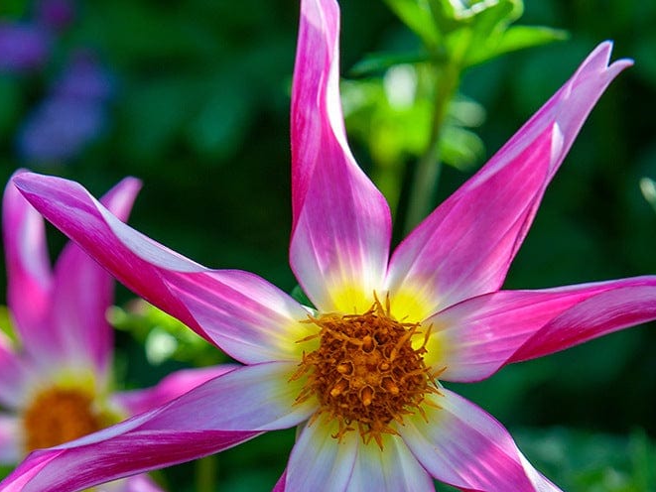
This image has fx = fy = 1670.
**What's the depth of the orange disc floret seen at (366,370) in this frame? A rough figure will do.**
about 29 cm

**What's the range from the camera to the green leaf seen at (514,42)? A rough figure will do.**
about 31 cm

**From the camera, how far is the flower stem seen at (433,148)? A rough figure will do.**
about 33 cm

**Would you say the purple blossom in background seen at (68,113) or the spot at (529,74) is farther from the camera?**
the purple blossom in background seen at (68,113)

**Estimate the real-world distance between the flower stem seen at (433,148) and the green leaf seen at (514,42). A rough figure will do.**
about 3 cm

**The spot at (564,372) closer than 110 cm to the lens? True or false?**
true

